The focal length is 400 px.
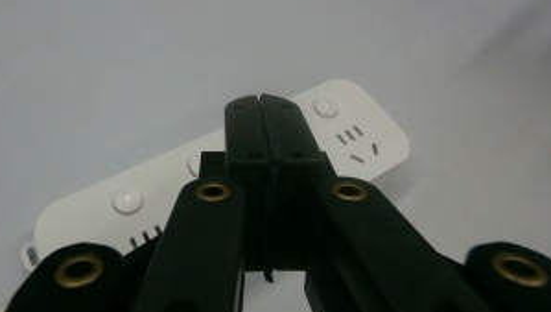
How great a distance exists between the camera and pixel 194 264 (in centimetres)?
6.0

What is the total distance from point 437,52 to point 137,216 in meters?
0.28

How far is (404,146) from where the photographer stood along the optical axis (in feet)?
0.80

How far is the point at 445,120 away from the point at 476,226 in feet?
0.27

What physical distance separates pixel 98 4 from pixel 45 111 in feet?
0.38

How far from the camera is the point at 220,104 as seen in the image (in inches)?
10.92

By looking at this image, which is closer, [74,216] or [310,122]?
[74,216]

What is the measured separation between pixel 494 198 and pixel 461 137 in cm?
4.8

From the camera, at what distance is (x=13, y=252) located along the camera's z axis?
20.0 cm

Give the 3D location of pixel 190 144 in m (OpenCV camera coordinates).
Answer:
(-0.048, -0.006, 0.220)

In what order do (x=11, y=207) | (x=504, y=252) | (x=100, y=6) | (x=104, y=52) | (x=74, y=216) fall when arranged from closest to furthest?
(x=504, y=252)
(x=74, y=216)
(x=11, y=207)
(x=104, y=52)
(x=100, y=6)

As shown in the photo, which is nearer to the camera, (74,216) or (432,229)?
(74,216)

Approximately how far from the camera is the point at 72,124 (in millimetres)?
248

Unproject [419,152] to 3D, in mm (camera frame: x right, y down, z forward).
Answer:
(96, -3, 282)

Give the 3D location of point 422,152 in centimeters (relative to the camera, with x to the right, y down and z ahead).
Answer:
(9.8, -0.3, 28.2)

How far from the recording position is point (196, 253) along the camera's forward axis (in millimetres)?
62

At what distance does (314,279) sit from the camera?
0.280ft

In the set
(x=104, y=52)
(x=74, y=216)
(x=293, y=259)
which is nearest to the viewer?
(x=293, y=259)

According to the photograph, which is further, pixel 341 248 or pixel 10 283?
pixel 10 283

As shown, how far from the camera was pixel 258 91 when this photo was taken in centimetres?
28.9

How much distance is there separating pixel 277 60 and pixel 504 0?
0.789 feet

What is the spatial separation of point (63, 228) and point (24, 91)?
0.13 metres

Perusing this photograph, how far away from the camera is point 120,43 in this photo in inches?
11.56
